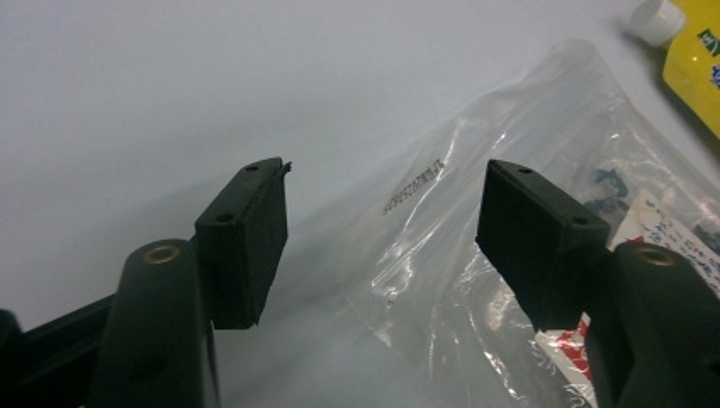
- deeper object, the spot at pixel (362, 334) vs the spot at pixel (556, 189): the spot at pixel (362, 334)
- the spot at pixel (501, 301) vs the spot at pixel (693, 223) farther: the spot at pixel (693, 223)
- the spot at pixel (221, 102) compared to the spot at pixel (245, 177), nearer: the spot at pixel (245, 177)
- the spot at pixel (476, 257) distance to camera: 14.6 centimetres
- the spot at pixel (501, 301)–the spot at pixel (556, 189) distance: 6.7 centimetres
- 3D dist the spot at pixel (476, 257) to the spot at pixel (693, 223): 13.6 centimetres
